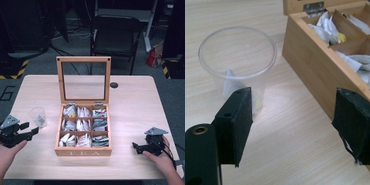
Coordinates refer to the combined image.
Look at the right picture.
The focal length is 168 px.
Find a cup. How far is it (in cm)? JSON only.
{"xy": [237, 64], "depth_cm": 20.3}
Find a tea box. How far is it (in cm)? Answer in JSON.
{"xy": [317, 67], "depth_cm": 21.8}
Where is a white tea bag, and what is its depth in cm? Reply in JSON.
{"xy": [232, 85], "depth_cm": 14.9}
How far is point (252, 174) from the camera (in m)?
0.178
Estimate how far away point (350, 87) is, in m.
0.178
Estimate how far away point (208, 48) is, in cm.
16.1
